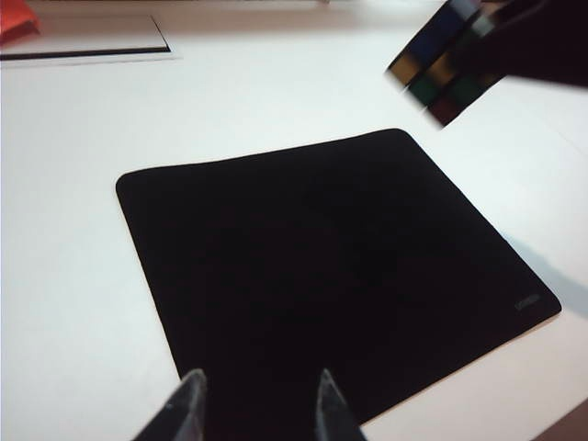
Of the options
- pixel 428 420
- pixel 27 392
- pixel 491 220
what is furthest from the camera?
pixel 491 220

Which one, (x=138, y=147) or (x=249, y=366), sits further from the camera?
(x=138, y=147)

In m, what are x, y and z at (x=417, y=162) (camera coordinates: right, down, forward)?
(0.145, -0.075, 0.524)

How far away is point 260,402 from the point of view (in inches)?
11.86

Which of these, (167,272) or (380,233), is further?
(380,233)

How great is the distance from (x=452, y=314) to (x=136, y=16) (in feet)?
1.863

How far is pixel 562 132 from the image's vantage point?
2.167 ft

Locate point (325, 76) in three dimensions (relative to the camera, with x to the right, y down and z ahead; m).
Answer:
(0.035, -0.211, 0.608)

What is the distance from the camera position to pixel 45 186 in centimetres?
37.9

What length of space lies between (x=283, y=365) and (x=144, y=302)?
0.120 metres

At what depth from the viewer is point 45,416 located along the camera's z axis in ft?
0.882

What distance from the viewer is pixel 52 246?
1.128 ft

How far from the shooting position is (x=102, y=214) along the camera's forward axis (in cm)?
37.4

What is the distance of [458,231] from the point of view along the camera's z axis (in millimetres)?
460

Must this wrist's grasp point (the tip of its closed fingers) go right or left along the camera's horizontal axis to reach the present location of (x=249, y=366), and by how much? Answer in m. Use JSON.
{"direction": "left", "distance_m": 0.030}

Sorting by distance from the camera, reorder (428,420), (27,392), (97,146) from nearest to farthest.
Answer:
(27,392) < (428,420) < (97,146)

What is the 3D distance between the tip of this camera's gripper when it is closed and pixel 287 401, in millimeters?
231

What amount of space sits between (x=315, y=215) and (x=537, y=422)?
10.31 inches

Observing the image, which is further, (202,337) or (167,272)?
(167,272)

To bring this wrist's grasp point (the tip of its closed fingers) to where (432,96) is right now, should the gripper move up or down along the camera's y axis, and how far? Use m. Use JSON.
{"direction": "up", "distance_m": 0.121}

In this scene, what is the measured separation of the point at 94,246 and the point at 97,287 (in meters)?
0.040

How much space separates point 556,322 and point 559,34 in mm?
303

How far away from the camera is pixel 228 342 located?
0.324 metres

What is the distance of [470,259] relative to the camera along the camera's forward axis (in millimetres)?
437

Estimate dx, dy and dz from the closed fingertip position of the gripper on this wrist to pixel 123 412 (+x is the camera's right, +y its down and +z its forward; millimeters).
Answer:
(-110, 90, 185)

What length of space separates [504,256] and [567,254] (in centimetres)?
9.0

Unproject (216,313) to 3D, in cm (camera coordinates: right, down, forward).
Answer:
(-6.9, 7.4, 33.7)
